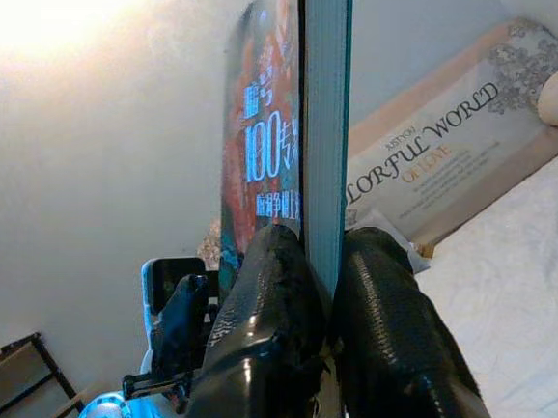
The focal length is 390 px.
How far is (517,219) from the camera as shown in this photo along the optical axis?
3.193 ft

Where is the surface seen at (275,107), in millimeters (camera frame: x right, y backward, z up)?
(-1, -119, 31)

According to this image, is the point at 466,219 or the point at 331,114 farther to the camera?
the point at 466,219

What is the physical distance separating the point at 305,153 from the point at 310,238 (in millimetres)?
18

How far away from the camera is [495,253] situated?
0.89 meters

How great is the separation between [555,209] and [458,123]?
0.48m

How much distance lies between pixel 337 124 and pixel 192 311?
147 mm

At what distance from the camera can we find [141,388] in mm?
235

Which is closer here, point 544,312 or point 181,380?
point 181,380

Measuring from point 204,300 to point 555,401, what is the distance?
46.3 cm

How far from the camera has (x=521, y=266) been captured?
77.1 centimetres

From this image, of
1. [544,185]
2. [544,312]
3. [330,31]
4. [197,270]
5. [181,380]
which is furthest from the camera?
[544,185]

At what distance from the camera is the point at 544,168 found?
1.19 m

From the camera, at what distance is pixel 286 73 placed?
0.328 ft

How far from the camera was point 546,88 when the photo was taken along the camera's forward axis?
4.131ft

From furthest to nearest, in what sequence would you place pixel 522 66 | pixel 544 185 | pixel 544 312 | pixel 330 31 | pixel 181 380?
pixel 522 66
pixel 544 185
pixel 544 312
pixel 181 380
pixel 330 31

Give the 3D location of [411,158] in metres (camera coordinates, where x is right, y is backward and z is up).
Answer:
(0.433, -1.267, 0.163)

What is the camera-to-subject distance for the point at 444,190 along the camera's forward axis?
3.978ft

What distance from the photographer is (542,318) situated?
1.940ft

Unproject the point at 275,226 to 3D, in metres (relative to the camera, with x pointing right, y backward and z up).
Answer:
(-0.001, -0.086, -0.004)

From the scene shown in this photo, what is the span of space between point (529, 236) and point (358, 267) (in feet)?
3.14

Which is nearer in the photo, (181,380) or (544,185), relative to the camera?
(181,380)

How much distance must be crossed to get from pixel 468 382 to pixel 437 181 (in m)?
1.26
